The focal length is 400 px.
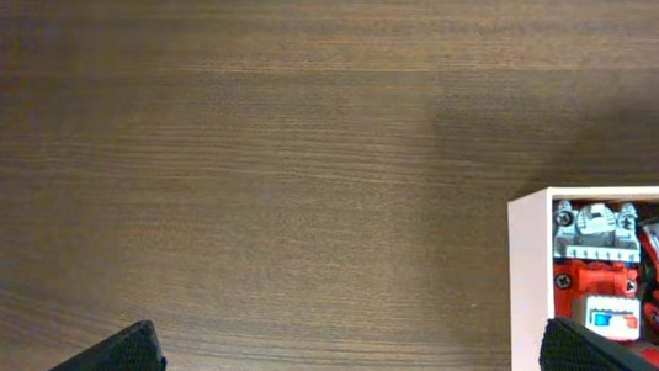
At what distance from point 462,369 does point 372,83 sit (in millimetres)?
263

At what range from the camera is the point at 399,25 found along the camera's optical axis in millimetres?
378

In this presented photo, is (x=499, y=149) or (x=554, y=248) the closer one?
(x=554, y=248)

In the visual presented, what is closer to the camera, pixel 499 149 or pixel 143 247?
pixel 499 149

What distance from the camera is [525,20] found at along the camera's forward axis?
35.4 centimetres

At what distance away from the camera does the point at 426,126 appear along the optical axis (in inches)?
14.12

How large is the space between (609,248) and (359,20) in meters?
0.29

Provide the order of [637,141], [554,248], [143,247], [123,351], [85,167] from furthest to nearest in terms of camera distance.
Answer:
[85,167] > [143,247] > [637,141] > [554,248] > [123,351]

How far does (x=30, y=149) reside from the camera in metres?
0.44

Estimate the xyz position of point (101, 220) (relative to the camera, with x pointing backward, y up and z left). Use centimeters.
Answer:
(-41.3, -3.5, 22.8)

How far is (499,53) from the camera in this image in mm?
354

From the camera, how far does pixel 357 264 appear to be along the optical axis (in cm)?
35.3

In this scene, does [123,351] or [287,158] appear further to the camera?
[287,158]

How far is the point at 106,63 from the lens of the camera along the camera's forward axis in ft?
1.44

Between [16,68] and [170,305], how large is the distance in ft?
1.05

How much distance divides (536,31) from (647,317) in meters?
0.25

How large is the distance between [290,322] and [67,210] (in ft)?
0.85

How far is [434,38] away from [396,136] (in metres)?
0.10

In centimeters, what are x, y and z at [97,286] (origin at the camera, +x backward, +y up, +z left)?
(-40.3, -10.0, 22.7)

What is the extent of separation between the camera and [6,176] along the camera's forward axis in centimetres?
44.5

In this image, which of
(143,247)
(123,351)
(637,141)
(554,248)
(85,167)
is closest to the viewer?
(123,351)

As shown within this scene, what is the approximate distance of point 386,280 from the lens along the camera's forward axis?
0.34 m

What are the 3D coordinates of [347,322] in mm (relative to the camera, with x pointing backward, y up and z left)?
(-346, -120, -17)
